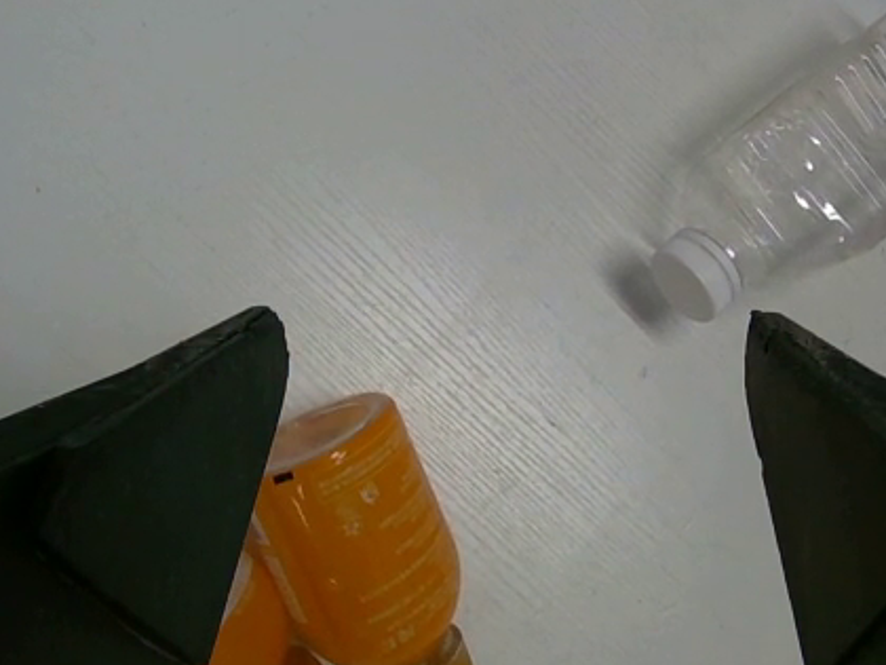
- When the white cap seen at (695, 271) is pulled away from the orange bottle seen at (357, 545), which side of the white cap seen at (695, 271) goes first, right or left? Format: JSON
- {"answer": "right"}
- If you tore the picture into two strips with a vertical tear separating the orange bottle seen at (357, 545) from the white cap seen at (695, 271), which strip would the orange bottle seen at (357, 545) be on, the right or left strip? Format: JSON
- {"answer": "left"}
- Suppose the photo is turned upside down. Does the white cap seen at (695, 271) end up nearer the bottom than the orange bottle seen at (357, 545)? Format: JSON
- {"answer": "yes"}
